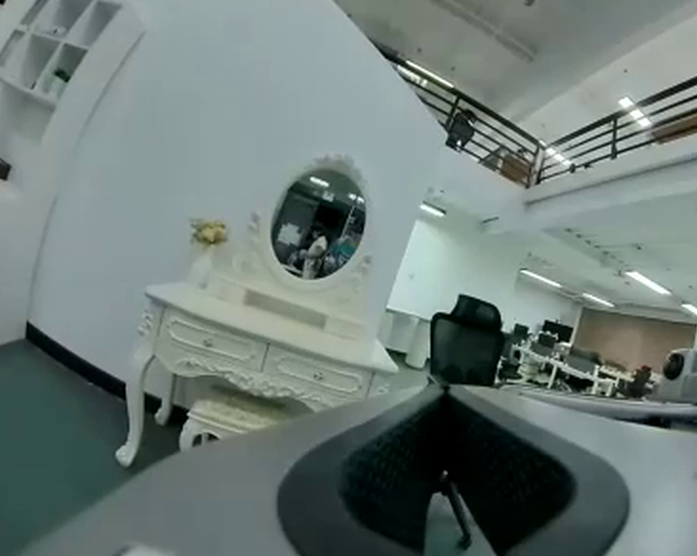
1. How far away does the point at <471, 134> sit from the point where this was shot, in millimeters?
The point at <471, 134> sits about 3293 mm away.
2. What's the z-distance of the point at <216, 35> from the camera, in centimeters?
Roughly 132.8 cm.
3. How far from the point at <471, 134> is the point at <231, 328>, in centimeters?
Best guess: 366.3 cm.
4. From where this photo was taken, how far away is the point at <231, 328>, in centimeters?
Its depth is about 104.0 cm.
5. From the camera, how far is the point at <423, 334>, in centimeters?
I'd estimate 419.3 cm.
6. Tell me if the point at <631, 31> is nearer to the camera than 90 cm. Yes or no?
no
